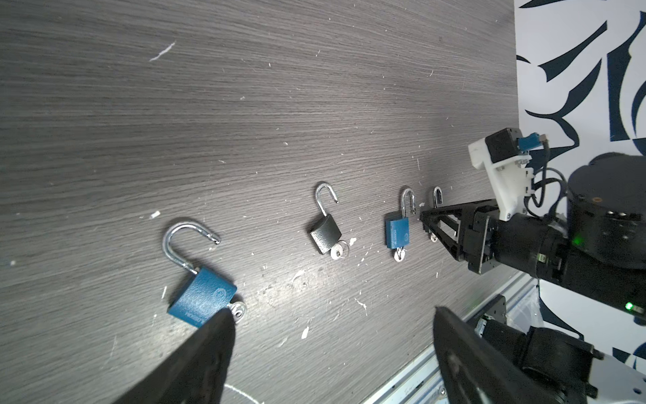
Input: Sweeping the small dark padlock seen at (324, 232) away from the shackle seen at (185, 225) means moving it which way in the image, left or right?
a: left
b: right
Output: b: right
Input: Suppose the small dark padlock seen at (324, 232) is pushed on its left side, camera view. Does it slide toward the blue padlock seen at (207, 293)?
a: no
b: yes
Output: a: no
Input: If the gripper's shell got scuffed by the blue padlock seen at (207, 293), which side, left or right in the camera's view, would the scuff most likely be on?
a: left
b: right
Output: a: left
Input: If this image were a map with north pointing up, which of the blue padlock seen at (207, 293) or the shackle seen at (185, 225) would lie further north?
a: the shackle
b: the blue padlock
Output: a: the shackle
